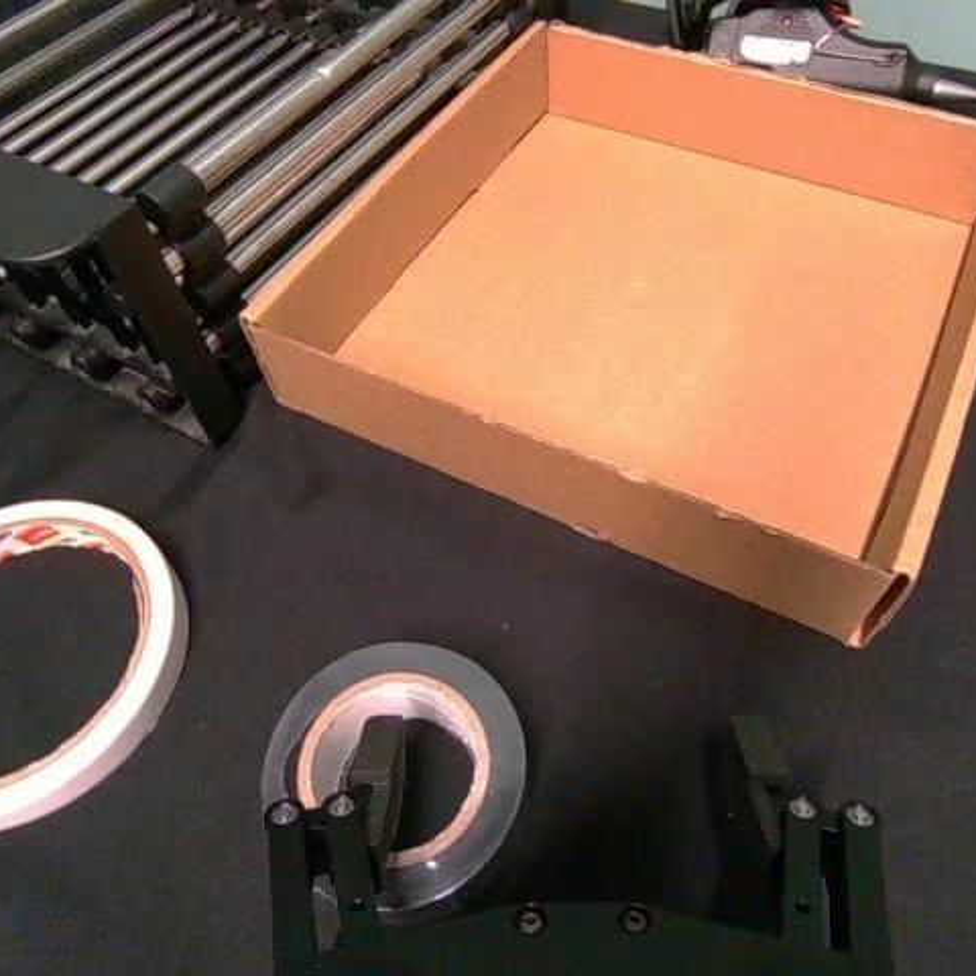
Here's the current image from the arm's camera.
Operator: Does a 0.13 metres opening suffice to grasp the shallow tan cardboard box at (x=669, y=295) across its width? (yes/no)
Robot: No
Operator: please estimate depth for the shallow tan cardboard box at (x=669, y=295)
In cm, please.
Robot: Maybe 29.3 centimetres.
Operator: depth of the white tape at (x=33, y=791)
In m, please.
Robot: The depth is 0.190 metres.
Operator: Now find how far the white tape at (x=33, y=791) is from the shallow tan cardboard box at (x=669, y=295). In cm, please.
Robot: Roughly 24.5 centimetres in a straight line.
